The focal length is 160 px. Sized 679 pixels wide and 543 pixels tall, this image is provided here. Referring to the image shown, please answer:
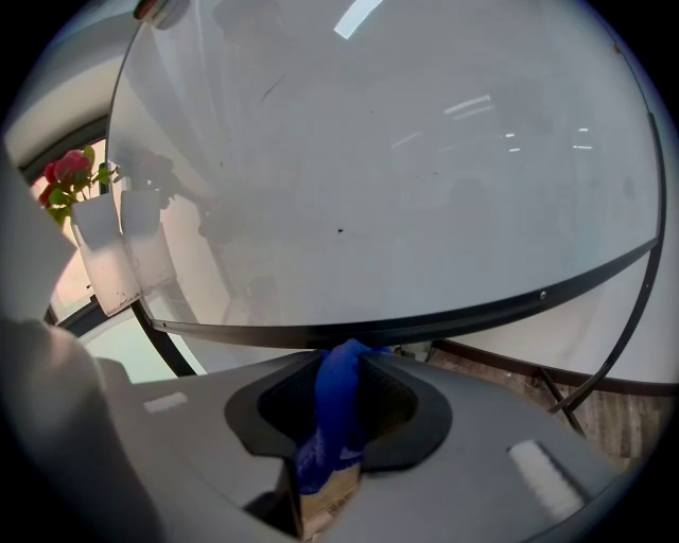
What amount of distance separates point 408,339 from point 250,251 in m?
0.114

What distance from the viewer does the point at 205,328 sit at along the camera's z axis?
0.120 metres

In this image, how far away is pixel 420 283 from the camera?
75mm

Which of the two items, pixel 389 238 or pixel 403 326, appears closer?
pixel 389 238

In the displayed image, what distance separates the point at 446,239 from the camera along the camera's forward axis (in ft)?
0.207

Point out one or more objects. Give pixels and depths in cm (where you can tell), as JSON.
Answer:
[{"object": "whiteboard", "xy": [403, 158], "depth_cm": 5.4}, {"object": "flower vase", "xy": [105, 250]}, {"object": "blue cloth", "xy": [326, 425]}]

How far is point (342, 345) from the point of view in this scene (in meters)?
0.101

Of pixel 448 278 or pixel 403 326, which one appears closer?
pixel 448 278

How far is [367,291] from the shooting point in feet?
0.267

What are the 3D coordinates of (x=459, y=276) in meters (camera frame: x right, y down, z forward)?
(0.058, 0.003, 0.069)

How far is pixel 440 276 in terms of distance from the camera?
0.070 m

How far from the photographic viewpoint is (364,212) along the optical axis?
0.065 m

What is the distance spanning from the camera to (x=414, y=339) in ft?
0.327

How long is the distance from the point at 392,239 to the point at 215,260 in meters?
0.107

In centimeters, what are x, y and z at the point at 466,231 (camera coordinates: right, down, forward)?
(5.6, -1.7, 6.0)

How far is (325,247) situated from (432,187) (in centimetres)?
5.4

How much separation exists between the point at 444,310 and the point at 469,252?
0.111 feet

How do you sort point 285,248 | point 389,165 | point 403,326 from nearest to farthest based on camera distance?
point 389,165 → point 285,248 → point 403,326
